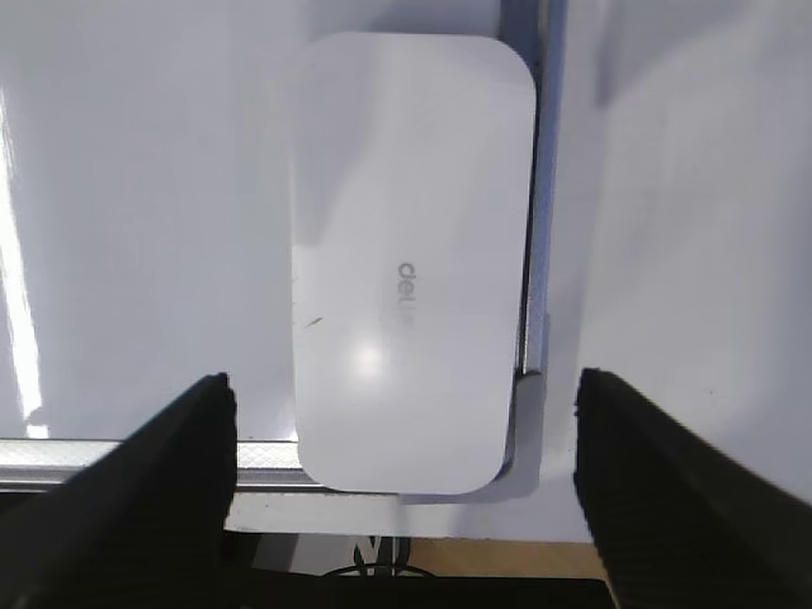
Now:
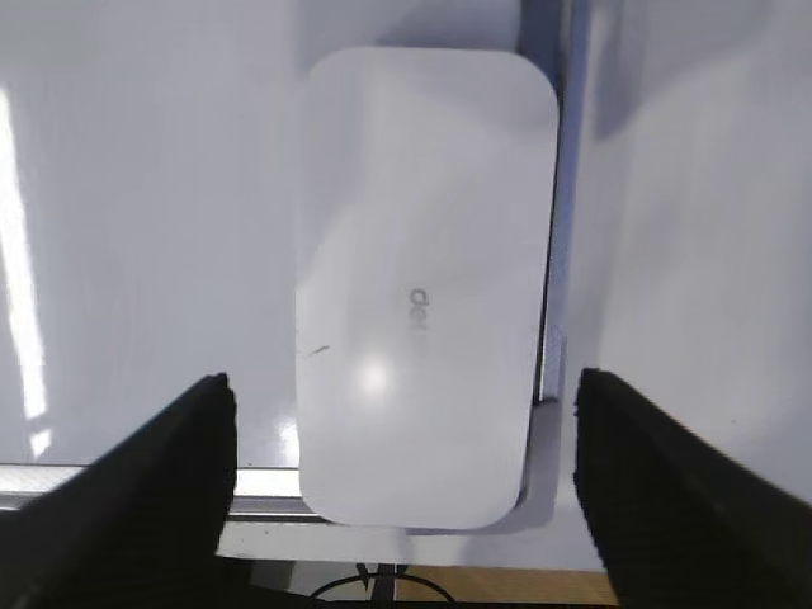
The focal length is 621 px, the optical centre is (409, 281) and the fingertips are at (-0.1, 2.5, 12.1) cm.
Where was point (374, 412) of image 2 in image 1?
[367, 386]
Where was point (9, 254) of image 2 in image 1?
[7, 254]
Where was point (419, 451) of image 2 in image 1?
[410, 420]
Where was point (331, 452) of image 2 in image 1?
[328, 424]
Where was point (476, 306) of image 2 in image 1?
[460, 280]
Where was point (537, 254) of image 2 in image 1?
[516, 230]
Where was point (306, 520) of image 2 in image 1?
[306, 491]
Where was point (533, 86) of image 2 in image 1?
[512, 73]
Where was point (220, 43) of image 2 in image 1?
[217, 34]
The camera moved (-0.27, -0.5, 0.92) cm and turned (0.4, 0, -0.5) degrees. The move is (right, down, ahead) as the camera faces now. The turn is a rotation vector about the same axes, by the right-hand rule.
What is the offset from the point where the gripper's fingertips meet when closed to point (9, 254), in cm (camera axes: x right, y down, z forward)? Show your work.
Match in image 1: (7, 254)
Lens distortion: small
Corrected for the turn = (7, 254) rotated by (-0.4, 0, 0.5) degrees = (7, 255)
Disparity in x = 7 - 9 = -2 px, too small to triangulate
Estimated depth: about 18.6 cm
Right of the camera: about -11.8 cm
Down from the camera: about -0.8 cm
Offset = (right, down, depth) - fingertips = (-11.8, -0.8, 18.6) - (-0.1, 2.5, 12.1) = (-11.7, -3.3, 6.5) cm
If I closed now, would that point be between the fingertips? no
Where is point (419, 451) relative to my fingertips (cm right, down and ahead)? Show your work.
Match in image 1: (410, 420)
Lens distortion: small
Corrected for the turn = (410, 420) rotated by (-0.4, 0, 0.5) degrees = (409, 425)
Disparity in y = 425 - 451 = -26 px
Pixels from centre = 425 - 281 = 144 px
Depth = (focal length * move down - pixels from centre * move ahead) / disparity = (621 * (-0.5) - 144 * 0.92) / (-26) = (-310.5 - 132.48) / (-26) = -442.98 / (-26) = 17.0 cm
Right of the camera = (x - centre x) * depth / focal length = (419 - 409) * 17.0 / 621 = 0.3 cm
Down from the camera = (y - centre y) * depth / focal length = (451 - 281) * 17.0 / 621 = 4.7 cm
Offset = (right, down, depth) - fingertips = (0.3, 4.7, 17.0) - (-0.1, 2.5, 12.1) = (0.4, 2.2, 4.9) cm
If I closed now, would that point be between the fingertips? no
